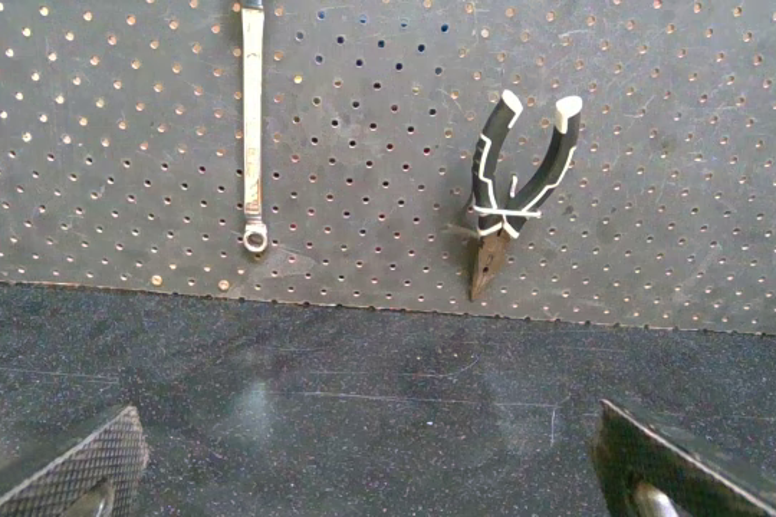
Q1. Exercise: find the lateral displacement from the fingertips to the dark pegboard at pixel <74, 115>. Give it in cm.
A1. left 20.5cm

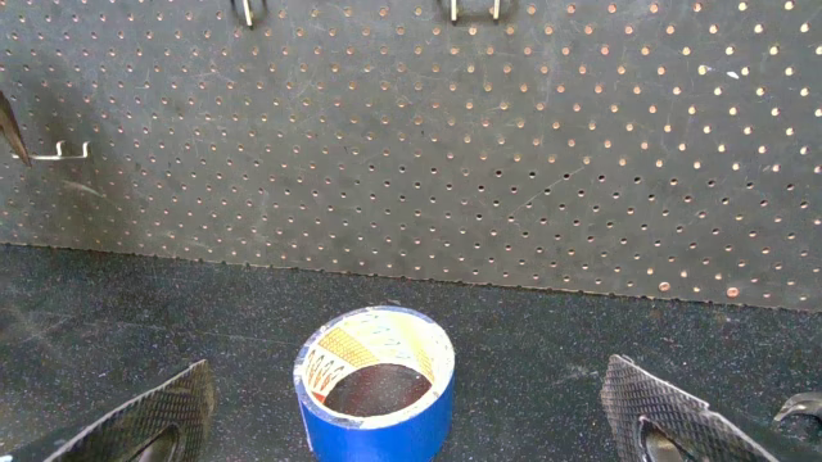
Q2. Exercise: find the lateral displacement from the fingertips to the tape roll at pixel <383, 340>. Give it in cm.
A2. left 2.0cm

